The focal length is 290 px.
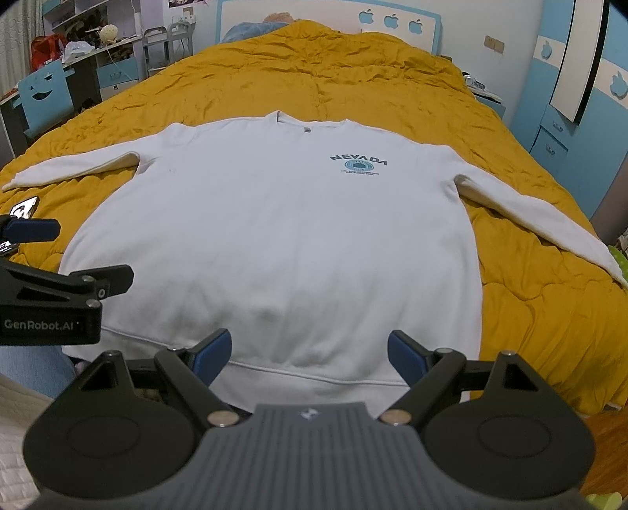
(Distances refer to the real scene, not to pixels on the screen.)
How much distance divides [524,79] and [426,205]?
95.76 inches

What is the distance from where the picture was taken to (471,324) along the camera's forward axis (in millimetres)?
268

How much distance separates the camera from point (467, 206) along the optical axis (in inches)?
16.49

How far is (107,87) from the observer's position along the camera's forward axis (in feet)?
5.243

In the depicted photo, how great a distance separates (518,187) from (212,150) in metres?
0.639

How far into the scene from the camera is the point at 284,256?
30.9 centimetres

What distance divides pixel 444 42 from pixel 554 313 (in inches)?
88.05

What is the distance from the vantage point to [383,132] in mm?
598

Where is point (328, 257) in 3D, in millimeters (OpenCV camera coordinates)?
(19, -7, 314)

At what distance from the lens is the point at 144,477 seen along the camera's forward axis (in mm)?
36

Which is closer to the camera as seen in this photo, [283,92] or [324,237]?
[324,237]

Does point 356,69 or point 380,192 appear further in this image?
point 356,69

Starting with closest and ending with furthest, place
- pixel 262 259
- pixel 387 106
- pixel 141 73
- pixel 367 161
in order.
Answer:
pixel 262 259, pixel 367 161, pixel 387 106, pixel 141 73

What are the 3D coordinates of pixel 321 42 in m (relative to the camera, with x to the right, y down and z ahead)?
(0.059, -1.245, 1.308)

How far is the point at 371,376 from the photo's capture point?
26.0 cm

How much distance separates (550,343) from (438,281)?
169 mm

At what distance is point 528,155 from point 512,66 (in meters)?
1.777

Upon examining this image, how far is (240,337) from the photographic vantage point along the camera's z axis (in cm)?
26.5

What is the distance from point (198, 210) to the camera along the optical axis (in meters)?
0.355

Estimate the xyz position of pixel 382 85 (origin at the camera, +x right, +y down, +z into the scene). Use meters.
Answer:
(0.274, -0.691, 0.958)

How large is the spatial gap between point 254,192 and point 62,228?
32.5 centimetres

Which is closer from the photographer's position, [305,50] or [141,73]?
[305,50]

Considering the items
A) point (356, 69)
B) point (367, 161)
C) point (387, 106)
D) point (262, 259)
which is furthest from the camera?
point (356, 69)
